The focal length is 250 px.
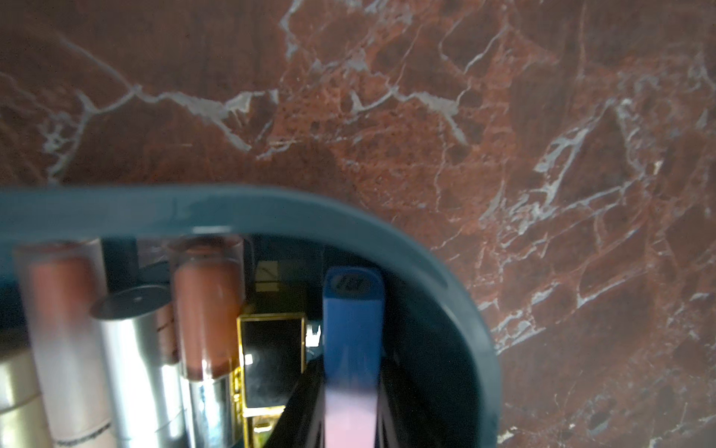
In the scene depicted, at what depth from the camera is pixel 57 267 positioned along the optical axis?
2.97 inches

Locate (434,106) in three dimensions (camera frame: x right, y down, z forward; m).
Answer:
(0.034, -0.045, 0.102)

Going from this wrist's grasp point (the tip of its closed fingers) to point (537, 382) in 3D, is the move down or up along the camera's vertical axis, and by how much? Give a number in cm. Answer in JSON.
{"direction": "down", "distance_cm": 3.8}

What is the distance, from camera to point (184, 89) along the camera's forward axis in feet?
0.281

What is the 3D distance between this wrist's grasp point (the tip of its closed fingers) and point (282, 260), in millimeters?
47

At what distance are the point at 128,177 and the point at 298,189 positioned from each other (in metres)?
0.059

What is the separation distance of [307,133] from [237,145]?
0.085ft

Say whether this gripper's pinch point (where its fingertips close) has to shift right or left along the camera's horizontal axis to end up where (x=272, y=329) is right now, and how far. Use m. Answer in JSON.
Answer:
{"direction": "left", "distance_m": 0.027}

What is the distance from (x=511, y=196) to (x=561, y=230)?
37mm

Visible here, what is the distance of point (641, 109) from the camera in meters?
0.119

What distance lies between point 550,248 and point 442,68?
3.95 inches

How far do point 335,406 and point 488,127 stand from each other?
4.67 inches

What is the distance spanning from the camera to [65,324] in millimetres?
78

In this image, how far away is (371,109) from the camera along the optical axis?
0.321 ft

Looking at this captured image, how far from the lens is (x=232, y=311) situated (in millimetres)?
86

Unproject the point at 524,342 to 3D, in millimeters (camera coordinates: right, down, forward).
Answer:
(99, 62, 142)

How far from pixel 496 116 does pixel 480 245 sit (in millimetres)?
54

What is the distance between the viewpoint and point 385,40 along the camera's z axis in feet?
0.305

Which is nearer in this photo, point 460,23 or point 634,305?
point 460,23

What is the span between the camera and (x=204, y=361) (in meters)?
0.086

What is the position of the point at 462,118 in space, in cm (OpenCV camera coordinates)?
(4.7, -4.2, 10.5)

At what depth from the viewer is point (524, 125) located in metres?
0.111

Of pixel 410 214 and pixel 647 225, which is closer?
pixel 410 214

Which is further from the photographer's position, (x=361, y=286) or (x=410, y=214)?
(x=410, y=214)

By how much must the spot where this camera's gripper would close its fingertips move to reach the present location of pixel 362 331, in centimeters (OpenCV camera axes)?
(0.3, -2.0, -1.7)

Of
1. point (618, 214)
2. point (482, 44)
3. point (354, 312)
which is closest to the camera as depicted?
point (354, 312)

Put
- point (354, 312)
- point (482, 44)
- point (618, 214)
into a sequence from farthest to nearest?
point (618, 214)
point (482, 44)
point (354, 312)
